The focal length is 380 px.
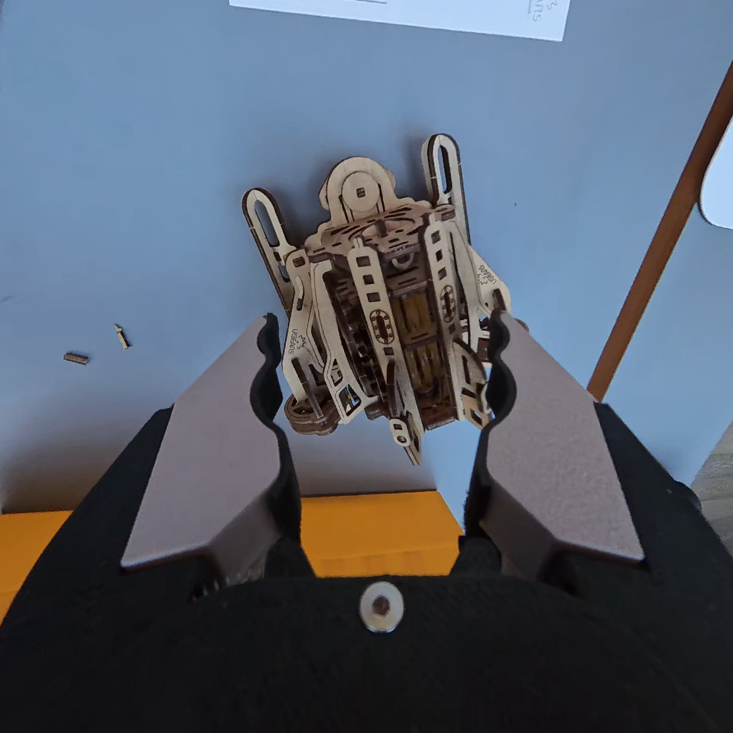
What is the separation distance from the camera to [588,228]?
20.4 centimetres

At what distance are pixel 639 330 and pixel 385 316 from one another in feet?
0.740

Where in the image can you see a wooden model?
(376,309)

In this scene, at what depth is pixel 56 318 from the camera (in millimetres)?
178

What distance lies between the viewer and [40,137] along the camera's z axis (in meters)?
0.145

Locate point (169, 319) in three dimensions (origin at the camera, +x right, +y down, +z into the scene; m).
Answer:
(-0.095, -0.024, 0.188)

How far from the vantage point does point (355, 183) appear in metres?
0.140

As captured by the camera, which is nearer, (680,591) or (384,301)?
(680,591)

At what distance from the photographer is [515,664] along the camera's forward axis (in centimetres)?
4.6

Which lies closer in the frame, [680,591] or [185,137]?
[680,591]

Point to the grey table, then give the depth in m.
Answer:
[134,187], 0.158 m

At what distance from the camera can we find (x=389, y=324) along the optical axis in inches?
4.76

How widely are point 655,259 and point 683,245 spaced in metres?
0.020

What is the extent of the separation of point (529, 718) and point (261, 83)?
0.637ft

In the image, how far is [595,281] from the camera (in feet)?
0.732

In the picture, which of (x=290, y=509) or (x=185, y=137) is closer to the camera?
(x=290, y=509)

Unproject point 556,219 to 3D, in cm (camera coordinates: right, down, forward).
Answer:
(10.6, -8.3, 19.8)

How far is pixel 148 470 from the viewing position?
7.8cm

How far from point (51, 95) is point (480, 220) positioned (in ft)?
0.604

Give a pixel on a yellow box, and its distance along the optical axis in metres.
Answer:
[376, 527], 0.244 metres
